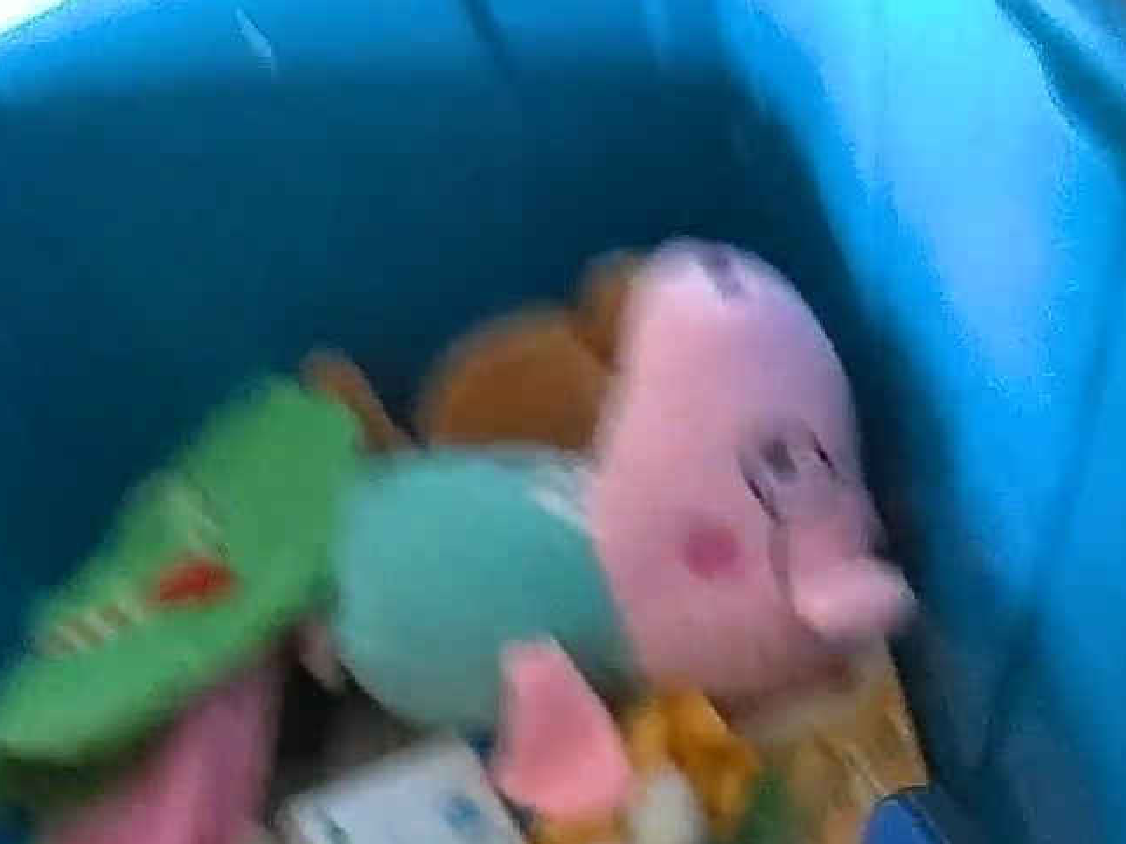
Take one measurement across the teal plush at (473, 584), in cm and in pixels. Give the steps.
True size ≈ 8.1 cm
Opposite edges: (334, 622), (593, 553)
Apparent size = √((593 − 334)² + (622 − 553)²) = 268 px
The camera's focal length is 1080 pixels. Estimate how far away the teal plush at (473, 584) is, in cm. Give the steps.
Distance from the camera = focal length × true size ÷ apparent size = 1080 × 8.1 ÷ 268 = 32.6 cm
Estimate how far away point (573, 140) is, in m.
0.372
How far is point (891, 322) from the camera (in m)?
0.266
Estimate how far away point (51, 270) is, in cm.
40.2
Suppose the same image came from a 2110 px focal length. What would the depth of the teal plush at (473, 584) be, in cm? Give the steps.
Distance from the camera = focal length × true size ÷ apparent size = 2110 × 8.1 ÷ 268 = 63.8 cm
